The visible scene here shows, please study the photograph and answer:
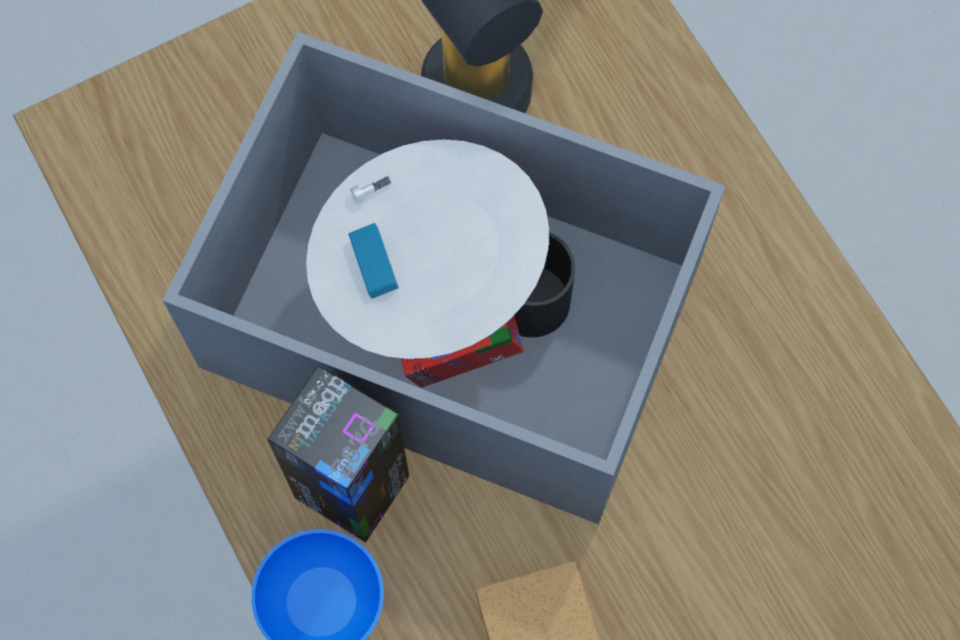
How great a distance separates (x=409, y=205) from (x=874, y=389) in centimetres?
44.2

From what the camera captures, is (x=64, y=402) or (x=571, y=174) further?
(x=64, y=402)

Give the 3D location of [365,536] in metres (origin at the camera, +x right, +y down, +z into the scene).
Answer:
(-0.097, 0.183, 1.369)

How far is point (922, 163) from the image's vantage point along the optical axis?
244.4 cm

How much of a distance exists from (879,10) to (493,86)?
125.7 centimetres

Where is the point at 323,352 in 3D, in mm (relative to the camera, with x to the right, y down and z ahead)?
(-122, 25, 1266)

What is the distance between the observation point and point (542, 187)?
1.433 meters

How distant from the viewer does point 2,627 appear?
221.3 cm

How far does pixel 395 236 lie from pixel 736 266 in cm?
32.6

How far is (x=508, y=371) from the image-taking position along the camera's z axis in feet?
4.709

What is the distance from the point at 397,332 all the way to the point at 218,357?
174 millimetres

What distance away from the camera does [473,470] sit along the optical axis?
1.390 m

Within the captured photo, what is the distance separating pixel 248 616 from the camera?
221.7cm

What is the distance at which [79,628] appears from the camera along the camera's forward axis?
2213 mm

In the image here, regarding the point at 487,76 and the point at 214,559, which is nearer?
the point at 487,76

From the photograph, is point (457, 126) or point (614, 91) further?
point (614, 91)

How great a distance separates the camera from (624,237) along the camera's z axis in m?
1.462

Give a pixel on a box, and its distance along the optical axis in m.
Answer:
[341, 453], 1.216 m

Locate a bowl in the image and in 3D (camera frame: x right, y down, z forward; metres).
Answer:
(317, 589), at (-0.137, 0.228, 1.369)
